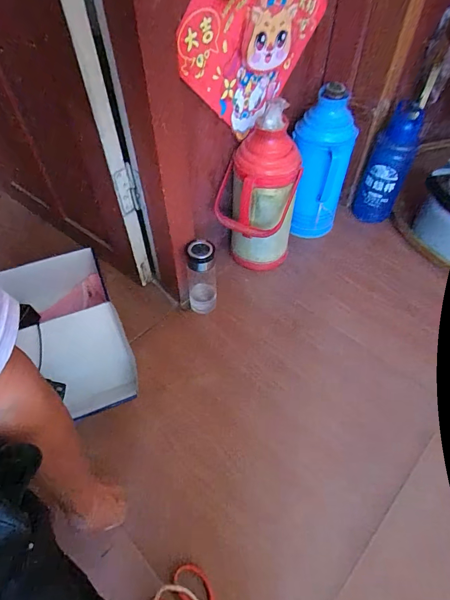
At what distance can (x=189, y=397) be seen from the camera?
2.494 ft

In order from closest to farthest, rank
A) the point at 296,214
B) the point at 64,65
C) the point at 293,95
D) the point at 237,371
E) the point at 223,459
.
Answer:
the point at 64,65 → the point at 223,459 → the point at 237,371 → the point at 293,95 → the point at 296,214

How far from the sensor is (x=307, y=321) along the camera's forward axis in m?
0.875

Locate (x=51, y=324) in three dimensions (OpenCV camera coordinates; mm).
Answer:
(-350, 50, 719)

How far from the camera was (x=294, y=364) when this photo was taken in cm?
80.6

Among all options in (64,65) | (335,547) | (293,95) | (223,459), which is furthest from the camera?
(293,95)

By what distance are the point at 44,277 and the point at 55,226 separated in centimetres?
20.5

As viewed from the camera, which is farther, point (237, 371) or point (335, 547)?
point (237, 371)

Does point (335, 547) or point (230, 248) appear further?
point (230, 248)

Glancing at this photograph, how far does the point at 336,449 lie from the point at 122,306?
23.27 inches

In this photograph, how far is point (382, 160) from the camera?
0.935 meters

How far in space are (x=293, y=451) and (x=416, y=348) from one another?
0.391m

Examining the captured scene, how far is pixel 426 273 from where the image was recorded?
96.8 cm

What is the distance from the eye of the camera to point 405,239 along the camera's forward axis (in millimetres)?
1018

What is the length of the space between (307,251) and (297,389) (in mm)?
421

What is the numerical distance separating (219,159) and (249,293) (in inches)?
13.05

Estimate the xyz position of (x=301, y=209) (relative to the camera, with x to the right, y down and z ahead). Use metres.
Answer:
(0.215, -0.254, 1.004)

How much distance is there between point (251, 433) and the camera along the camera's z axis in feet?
2.369

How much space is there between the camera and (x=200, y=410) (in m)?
0.745

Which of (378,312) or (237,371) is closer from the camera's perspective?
(237,371)

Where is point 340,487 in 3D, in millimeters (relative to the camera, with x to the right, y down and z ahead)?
(211, 345, 655)

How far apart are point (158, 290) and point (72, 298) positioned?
21.2 centimetres

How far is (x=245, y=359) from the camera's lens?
81.4 centimetres
